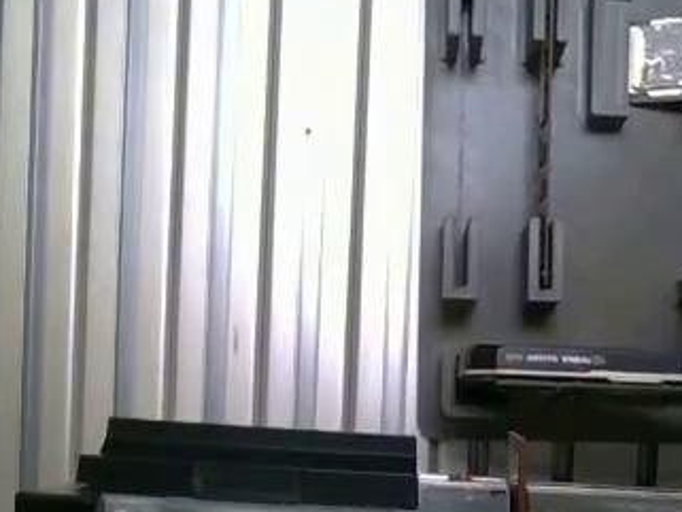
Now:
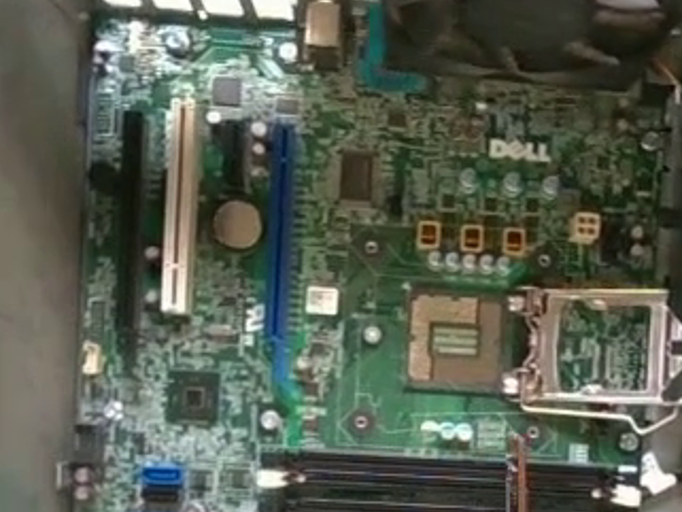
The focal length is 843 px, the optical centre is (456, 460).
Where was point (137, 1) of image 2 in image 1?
hidden
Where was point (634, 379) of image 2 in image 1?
out of view
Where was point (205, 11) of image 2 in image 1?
hidden
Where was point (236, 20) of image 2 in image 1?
hidden
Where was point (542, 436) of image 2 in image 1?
out of view
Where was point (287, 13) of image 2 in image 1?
hidden
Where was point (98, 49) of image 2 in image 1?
hidden
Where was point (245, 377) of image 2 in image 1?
out of view
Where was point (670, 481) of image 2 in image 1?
out of view
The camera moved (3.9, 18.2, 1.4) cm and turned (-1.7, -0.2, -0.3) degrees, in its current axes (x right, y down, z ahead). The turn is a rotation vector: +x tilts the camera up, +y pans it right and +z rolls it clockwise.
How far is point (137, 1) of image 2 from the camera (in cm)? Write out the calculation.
Same point in image 1: hidden, so can't triangulate
Depth by eye ≈ 33.8 cm
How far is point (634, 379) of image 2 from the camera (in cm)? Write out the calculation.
Same point in image 1: out of view, so can't triangulate
Depth by eye ≈ 37.2 cm
